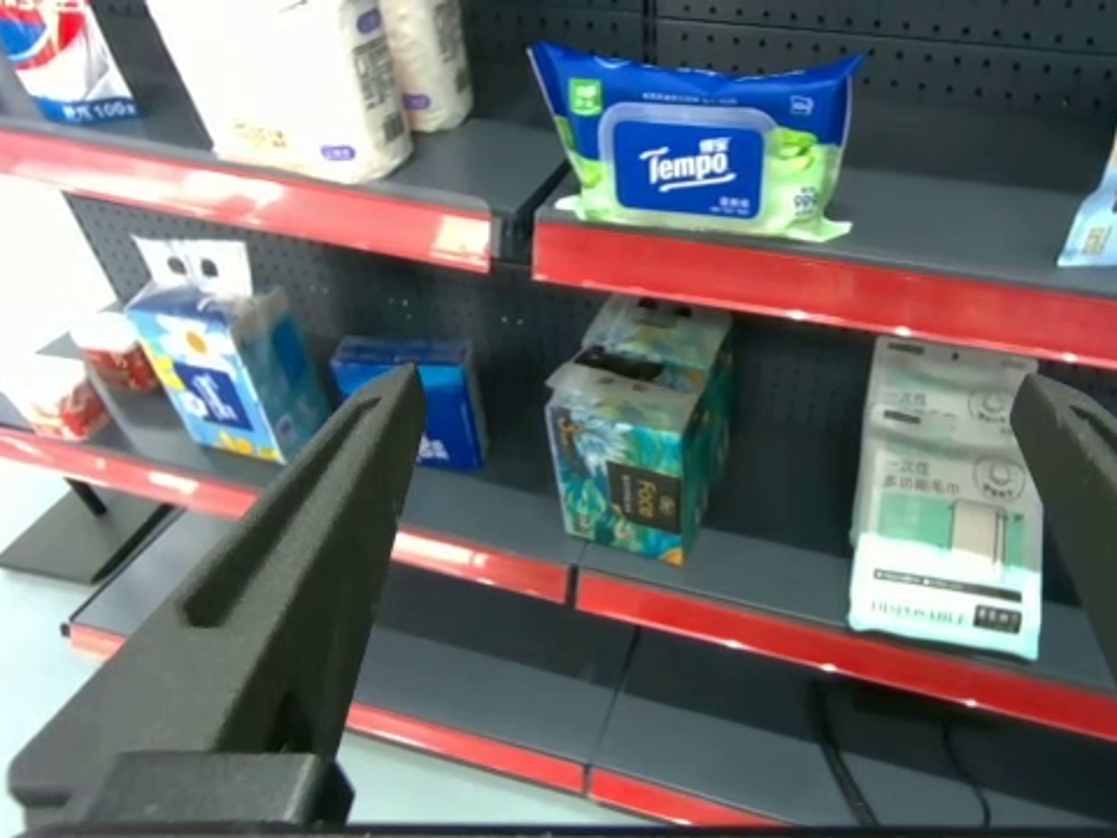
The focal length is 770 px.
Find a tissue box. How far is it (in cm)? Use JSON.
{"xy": [452, 445], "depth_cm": 84.9}
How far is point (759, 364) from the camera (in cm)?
91.1
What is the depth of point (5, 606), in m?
1.196
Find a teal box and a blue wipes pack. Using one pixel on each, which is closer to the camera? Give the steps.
Teal box: pixel (226, 348), depth ≈ 76.2 cm
Blue wipes pack: pixel (706, 150), depth ≈ 47.4 cm
Depths: 47.4 < 76.2
Answer: blue wipes pack
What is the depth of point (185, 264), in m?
0.780
